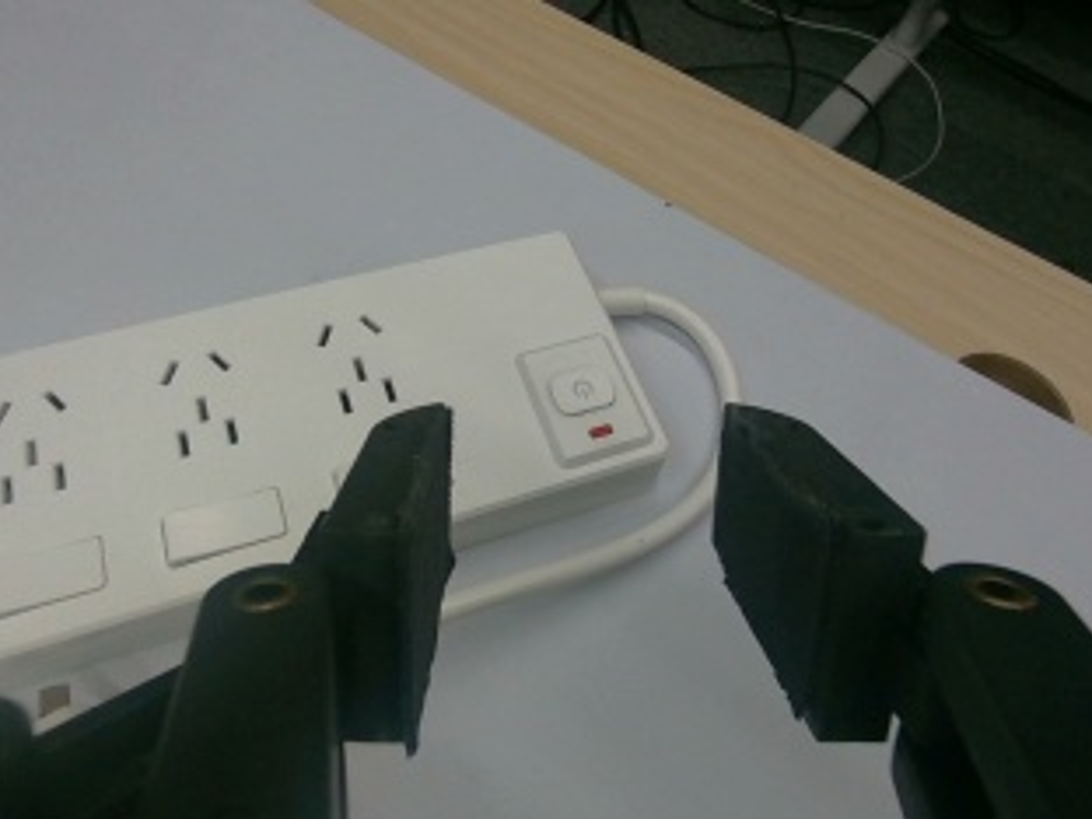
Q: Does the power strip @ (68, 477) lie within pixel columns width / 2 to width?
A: no
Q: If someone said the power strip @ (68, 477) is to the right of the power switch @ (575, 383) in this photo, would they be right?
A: no
